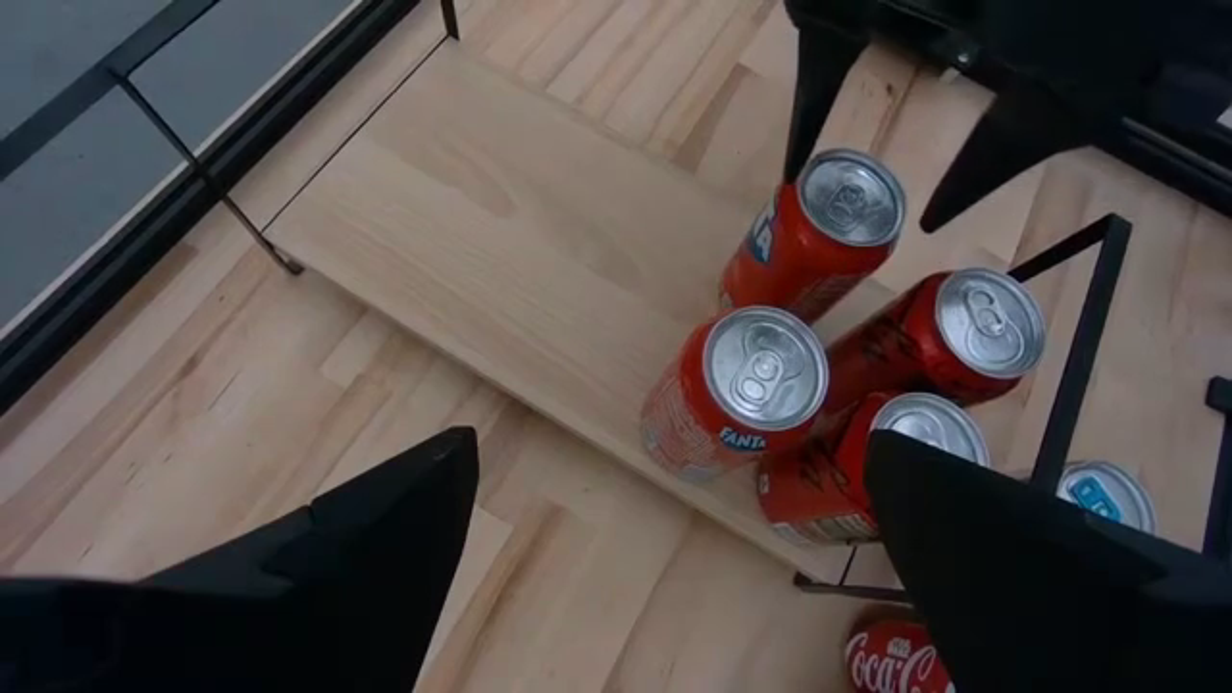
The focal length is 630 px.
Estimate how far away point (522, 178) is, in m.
0.416
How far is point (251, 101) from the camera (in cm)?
42.9
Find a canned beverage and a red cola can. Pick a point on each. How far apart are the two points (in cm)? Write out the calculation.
Canned beverage: at (828, 228), depth ~ 28.8 cm
Red cola can: at (951, 343), depth ~ 27.7 cm
Offset across the image ~ 7.4 cm
Depth offset = 28.8 - 27.7 = 1.1 cm
Total distance = sqrt(offset across the image**2 + depth offset**2) = sqrt(7.4**2 + 1.1**2) = 7.5 cm
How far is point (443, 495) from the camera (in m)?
0.089
